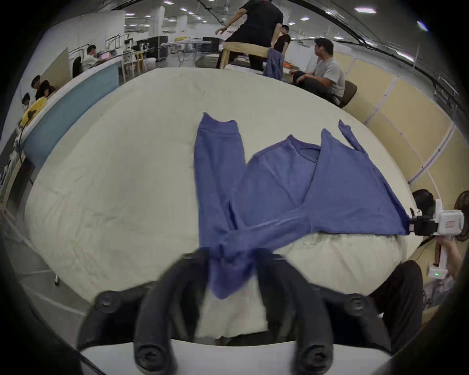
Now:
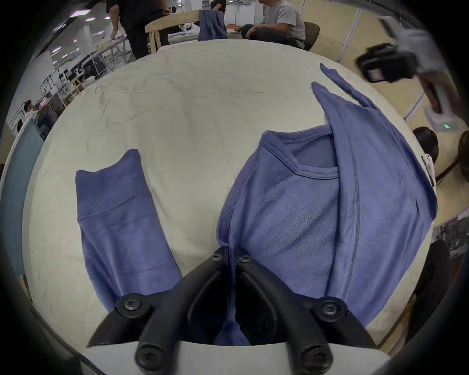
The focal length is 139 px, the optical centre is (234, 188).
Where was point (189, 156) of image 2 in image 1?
[267, 136]
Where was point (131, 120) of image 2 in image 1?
[235, 111]
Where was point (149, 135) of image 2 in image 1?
[248, 122]
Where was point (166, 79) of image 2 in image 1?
[250, 99]
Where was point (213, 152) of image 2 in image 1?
[275, 139]
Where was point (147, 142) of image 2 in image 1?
[248, 124]
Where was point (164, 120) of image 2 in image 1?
[255, 120]
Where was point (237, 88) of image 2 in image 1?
[287, 121]
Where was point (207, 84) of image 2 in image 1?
[273, 113]
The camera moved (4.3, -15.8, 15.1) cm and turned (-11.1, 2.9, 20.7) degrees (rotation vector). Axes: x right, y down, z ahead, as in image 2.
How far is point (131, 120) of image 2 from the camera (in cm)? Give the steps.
Match in image 1: (235, 111)
Lens distortion: too large to triangulate
Depth by eye ~ 13.8 cm
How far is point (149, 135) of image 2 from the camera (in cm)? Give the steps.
Match in image 1: (248, 122)
Lens distortion: too large to triangulate
Depth by eye ~ 12.5 cm
